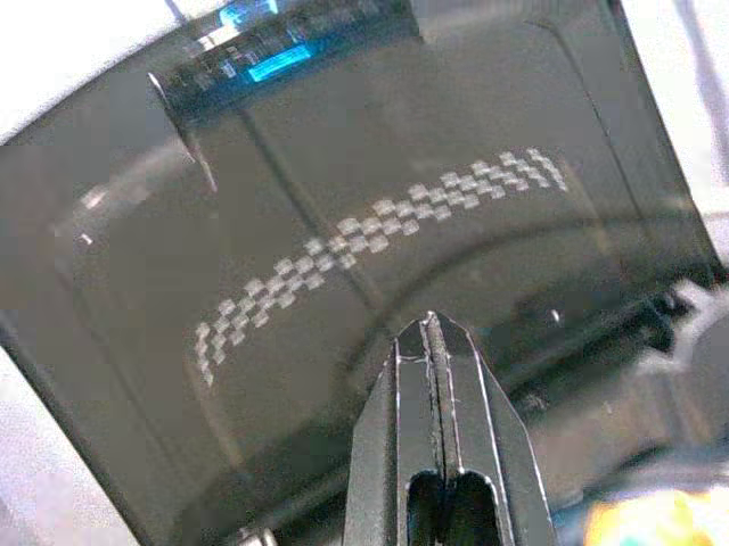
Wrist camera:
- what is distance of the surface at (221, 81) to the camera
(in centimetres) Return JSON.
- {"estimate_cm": 25.6}
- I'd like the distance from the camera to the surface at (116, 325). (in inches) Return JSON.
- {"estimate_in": 10.1}
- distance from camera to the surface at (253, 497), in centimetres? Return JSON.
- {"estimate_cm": 28.9}
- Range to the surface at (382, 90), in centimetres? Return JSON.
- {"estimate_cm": 27.2}
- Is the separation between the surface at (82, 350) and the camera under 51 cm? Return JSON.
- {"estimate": true}
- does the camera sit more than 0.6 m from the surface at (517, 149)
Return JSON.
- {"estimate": false}
